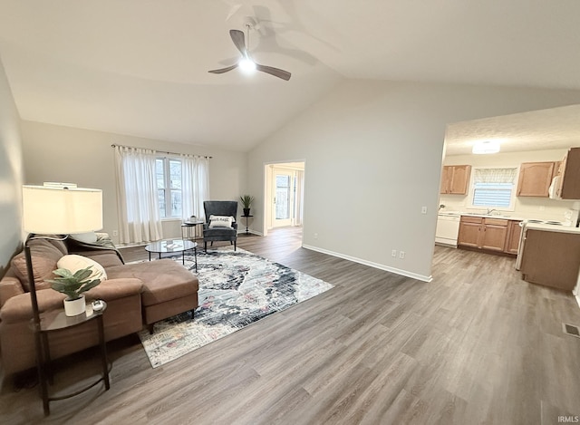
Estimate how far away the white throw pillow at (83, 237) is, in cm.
349.2
